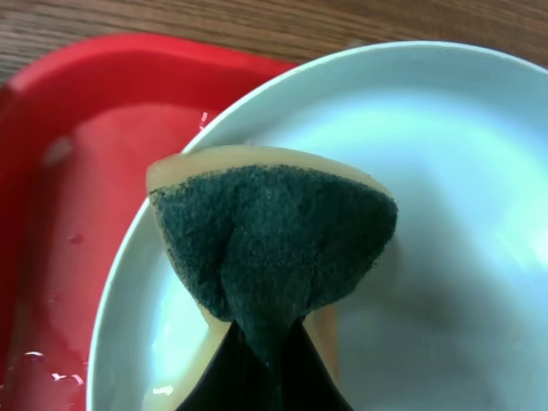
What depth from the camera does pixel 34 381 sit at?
10.3 centimetres

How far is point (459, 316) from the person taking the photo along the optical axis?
124 mm

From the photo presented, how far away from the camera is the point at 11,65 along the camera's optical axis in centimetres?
10.9

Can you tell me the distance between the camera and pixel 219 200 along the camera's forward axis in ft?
0.228

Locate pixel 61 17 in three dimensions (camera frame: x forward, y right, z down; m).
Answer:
(0.113, -0.066, -0.058)

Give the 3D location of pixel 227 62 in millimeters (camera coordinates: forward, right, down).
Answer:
(108, -14, -42)

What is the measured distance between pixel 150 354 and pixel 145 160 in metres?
0.057

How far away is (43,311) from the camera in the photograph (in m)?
0.104

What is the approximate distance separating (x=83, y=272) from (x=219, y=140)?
5.6cm

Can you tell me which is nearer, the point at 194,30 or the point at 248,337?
the point at 248,337

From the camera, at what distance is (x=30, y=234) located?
104 mm

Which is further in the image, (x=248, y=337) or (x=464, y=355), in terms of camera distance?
(x=464, y=355)

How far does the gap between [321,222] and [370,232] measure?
12mm

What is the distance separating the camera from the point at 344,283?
3.17 inches

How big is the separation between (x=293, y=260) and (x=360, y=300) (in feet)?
0.173

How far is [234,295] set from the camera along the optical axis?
7.4 centimetres

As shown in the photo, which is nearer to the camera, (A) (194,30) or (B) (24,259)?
(B) (24,259)

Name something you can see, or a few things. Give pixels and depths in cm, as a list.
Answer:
- green-and-yellow sponge (274, 247): 7.3 cm
